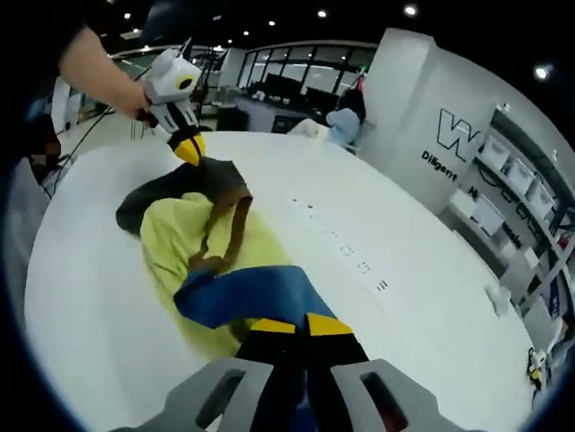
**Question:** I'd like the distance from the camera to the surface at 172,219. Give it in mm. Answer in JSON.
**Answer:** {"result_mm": 185}

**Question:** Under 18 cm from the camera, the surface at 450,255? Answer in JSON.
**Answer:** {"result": false}

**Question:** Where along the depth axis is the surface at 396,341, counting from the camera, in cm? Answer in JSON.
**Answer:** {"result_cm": 19.7}

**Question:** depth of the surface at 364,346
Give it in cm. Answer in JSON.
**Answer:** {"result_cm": 18.6}

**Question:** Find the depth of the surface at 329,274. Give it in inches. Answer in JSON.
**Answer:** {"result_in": 10.3}

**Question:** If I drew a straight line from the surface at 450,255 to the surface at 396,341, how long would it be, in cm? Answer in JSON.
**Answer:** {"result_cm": 42.0}

